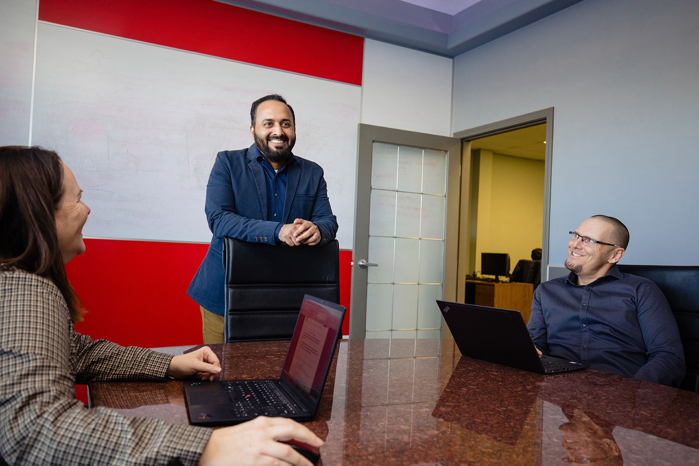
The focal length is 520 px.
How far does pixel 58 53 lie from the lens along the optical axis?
337 centimetres

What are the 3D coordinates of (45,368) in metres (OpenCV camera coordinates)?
(-0.42, 0.19, 0.71)

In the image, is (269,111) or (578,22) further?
(578,22)

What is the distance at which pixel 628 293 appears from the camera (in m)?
2.00

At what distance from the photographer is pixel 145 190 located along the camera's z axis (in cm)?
360

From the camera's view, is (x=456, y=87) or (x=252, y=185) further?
(x=456, y=87)

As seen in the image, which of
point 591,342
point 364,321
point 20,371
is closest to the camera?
point 20,371

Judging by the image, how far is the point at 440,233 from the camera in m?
4.69

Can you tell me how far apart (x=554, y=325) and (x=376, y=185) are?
2.49 m

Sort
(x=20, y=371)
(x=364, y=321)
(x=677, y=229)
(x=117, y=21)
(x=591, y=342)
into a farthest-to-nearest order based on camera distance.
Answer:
(x=364, y=321)
(x=117, y=21)
(x=677, y=229)
(x=591, y=342)
(x=20, y=371)

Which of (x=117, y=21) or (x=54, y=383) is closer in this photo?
(x=54, y=383)

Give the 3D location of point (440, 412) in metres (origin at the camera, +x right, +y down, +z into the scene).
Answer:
(0.17, 0.35, 1.00)

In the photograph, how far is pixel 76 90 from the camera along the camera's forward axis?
3408 mm

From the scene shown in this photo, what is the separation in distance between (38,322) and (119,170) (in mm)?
3048

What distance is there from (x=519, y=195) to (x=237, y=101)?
612 cm

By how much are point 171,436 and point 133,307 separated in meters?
3.15

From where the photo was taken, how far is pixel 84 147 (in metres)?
3.42

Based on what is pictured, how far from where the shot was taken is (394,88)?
455 cm

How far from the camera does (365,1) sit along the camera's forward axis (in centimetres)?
426

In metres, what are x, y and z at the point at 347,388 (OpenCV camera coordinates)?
(-0.01, 0.34, 1.16)

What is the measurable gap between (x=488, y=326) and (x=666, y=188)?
2.21 meters

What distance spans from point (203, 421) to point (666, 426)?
0.84 m

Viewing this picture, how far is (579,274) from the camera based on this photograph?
2.24 metres
